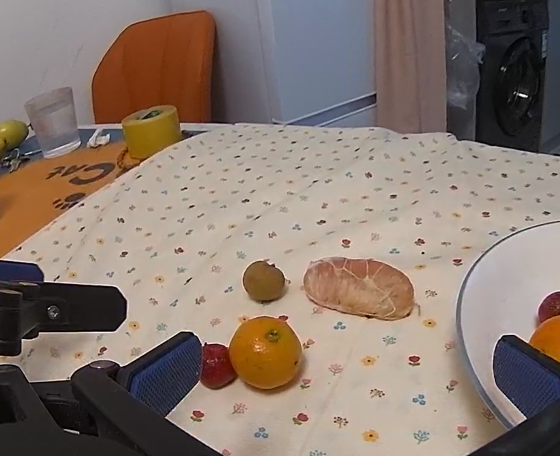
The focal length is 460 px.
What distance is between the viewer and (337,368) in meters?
0.24

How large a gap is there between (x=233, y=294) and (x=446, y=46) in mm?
1225

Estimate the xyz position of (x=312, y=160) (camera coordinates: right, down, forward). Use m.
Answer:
(0.035, -0.074, 0.499)

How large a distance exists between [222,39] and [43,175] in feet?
2.24

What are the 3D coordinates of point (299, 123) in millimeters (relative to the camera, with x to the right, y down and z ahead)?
(46, -259, 1113)

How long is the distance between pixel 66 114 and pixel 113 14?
739 mm

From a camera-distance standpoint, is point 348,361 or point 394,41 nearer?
point 348,361

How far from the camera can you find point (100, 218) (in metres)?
0.42

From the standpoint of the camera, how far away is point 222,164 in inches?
20.35

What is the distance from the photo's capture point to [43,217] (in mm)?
486

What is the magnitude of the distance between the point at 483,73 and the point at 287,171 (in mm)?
1302

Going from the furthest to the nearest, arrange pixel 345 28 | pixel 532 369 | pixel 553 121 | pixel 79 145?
pixel 553 121
pixel 345 28
pixel 79 145
pixel 532 369

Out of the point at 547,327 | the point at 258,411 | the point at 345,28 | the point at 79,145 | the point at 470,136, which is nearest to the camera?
the point at 547,327

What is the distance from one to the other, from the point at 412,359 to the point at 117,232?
28.6cm

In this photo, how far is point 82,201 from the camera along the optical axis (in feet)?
1.67

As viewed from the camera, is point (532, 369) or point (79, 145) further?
point (79, 145)

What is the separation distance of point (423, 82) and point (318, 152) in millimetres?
868

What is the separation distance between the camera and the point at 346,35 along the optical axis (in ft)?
3.61

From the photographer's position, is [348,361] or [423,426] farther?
[348,361]

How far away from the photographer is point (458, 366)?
228mm

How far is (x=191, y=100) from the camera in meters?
1.09

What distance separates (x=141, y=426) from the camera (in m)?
0.07

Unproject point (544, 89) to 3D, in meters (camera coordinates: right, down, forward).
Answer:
(1.190, -0.644, 1.766)
